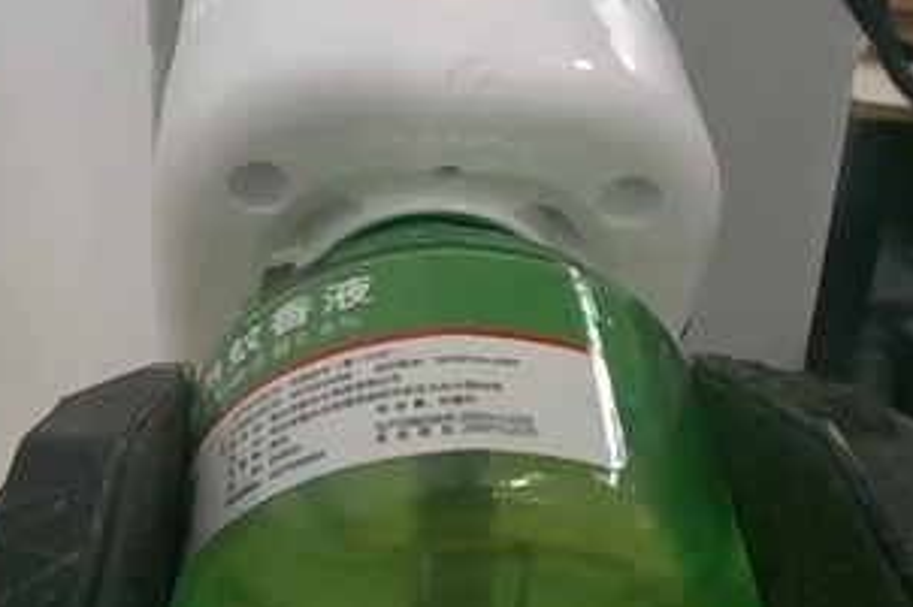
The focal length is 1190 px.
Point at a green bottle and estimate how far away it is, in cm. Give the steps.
Location: (470, 590)
Edges: (194, 517), (733, 517)
Size in pixels = 733 - 194 = 539 px
Real size ≈ 3.7 cm
Depth = focal length × real size / size in pixels = 1190 × 3.7 / 539 = 8.2 cm
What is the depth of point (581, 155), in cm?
10.5
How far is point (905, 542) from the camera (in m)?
0.066
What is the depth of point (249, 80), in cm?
10.4
